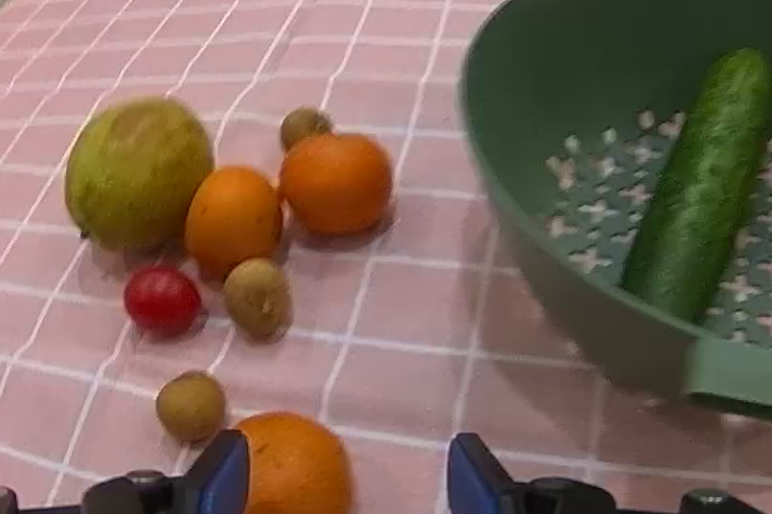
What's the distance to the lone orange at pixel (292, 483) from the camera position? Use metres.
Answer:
approximately 0.20 m
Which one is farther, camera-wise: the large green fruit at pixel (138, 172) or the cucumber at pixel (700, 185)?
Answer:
the large green fruit
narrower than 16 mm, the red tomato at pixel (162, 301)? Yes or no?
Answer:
no
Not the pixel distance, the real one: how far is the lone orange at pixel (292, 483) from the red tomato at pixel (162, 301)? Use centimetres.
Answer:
approximately 10 cm
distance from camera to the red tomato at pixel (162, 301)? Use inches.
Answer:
approximately 11 in
